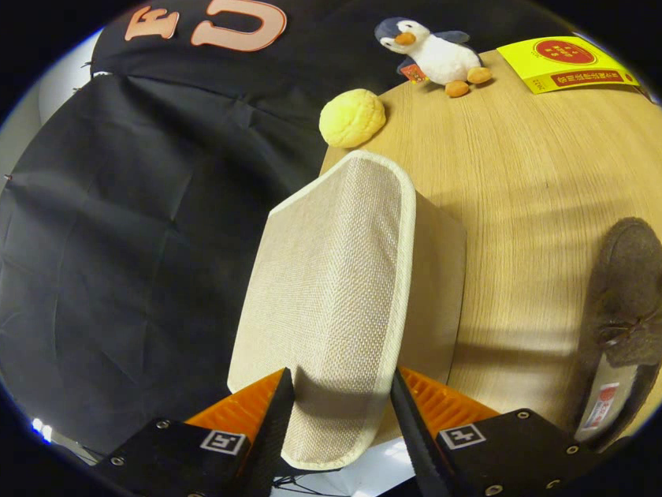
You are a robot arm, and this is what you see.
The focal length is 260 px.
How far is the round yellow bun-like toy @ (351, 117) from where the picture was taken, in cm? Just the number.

47.2

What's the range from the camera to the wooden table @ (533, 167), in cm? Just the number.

23.3

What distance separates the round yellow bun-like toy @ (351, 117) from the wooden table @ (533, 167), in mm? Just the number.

370

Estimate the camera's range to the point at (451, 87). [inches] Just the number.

13.5

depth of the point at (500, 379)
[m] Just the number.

0.197

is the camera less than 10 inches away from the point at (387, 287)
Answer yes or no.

Yes

